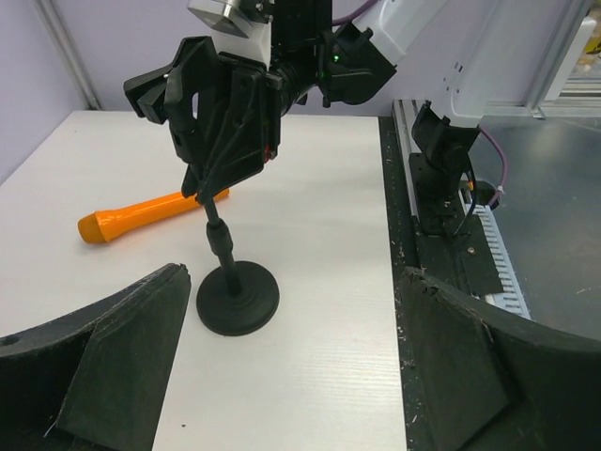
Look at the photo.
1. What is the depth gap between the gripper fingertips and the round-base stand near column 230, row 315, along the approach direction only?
129 millimeters
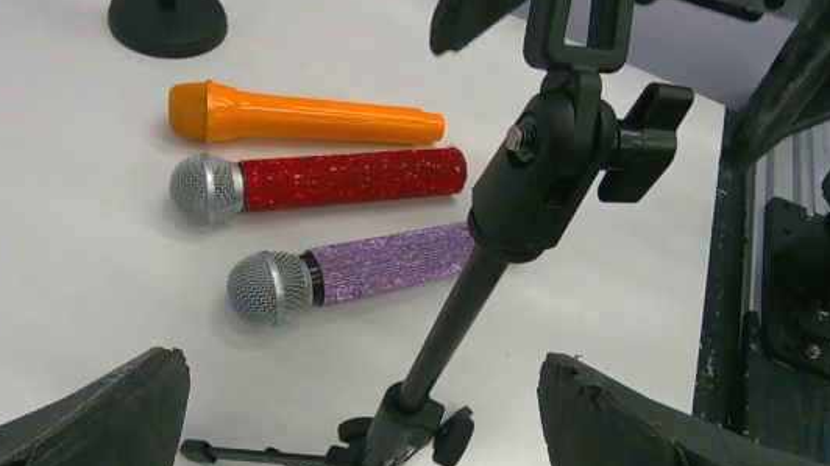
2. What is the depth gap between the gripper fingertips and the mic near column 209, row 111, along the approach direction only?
327 millimeters
